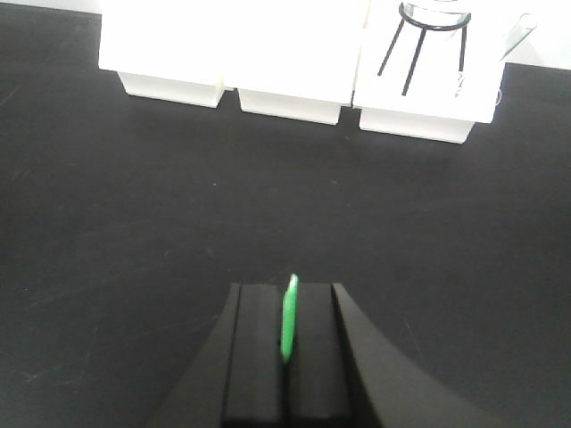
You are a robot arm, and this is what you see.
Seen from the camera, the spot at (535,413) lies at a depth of 343 mm.
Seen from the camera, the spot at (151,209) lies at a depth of 472 mm.
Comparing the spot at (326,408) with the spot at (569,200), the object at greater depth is the spot at (569,200).
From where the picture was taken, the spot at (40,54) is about 675 mm away.
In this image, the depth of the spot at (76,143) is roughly 541 mm.
